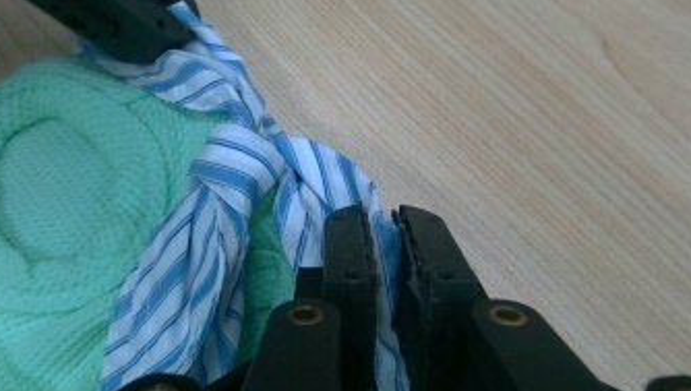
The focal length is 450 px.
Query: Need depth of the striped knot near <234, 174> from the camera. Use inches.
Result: Somewhere near 3.7 inches.
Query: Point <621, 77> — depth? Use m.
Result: Somewhere near 0.145 metres.
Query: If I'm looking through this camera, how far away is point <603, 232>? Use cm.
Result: 12.9 centimetres.
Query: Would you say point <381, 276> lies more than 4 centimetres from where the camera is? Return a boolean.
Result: true
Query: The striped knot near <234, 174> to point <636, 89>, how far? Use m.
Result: Best guess: 0.129 metres.
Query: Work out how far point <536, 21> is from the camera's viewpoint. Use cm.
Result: Close to 15.3 centimetres.
